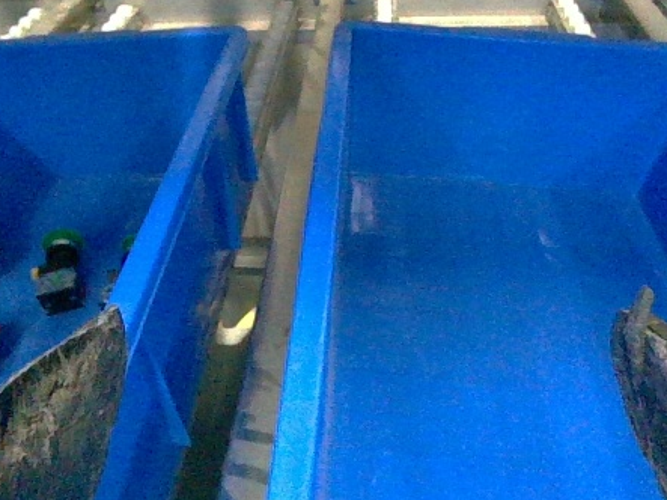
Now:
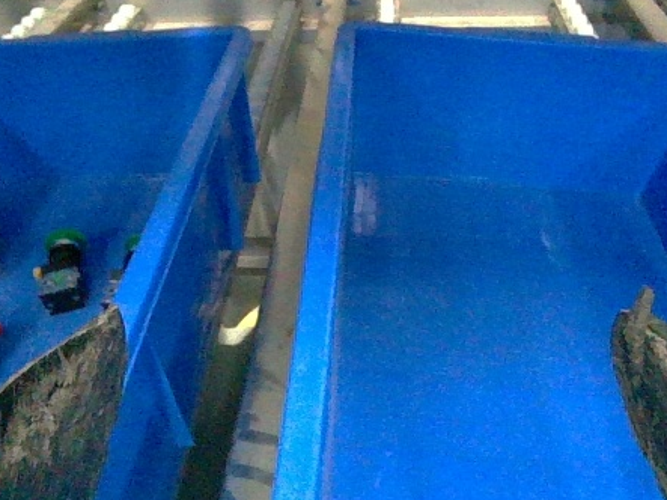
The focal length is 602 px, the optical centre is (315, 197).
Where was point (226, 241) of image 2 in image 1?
[223, 241]
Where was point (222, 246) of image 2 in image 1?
[219, 245]
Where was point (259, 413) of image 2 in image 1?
[256, 412]
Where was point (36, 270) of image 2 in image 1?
[34, 270]
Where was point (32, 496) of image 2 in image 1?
on the gripper
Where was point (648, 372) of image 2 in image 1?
on the gripper
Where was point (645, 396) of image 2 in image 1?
on the gripper
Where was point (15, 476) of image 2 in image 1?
on the gripper
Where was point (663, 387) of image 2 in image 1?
on the gripper
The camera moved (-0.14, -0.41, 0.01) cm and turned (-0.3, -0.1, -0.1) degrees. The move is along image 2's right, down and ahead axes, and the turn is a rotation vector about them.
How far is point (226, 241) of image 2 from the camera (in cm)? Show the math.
Match in image 1: (223, 241)
Lens distortion: small
With the camera's turn undone = (223, 241) rotated by (0.3, 0.1, 0.1) degrees = (224, 238)
Parallax in y = 238 - 241 = -3 px, too small to triangulate
Depth by eye ≈ 51.3 cm
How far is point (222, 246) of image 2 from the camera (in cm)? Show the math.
Match in image 1: (219, 245)
Lens distortion: small
With the camera's turn undone = (219, 245) rotated by (0.3, 0.1, 0.1) degrees = (220, 242)
Parallax in y = 242 - 246 = -4 px, too small to triangulate
Depth by eye ≈ 49.5 cm
